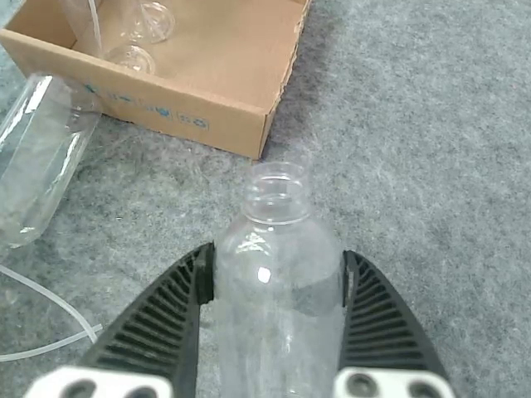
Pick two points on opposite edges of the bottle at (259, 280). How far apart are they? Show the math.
Real size ≈ 4.6 cm
Edges: (214, 280), (342, 280)
Apparent size = 342 - 214 = 128 px
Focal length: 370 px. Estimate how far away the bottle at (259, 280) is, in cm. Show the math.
Depth = focal length · real size / apparent size = 370 · 4.6 / 128 = 13.3 cm
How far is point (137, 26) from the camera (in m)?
0.292
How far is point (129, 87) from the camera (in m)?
0.214
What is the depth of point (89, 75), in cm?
21.7
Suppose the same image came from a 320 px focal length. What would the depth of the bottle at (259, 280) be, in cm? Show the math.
Depth = focal length · real size / apparent size = 320 · 4.6 / 128 = 11.5 cm
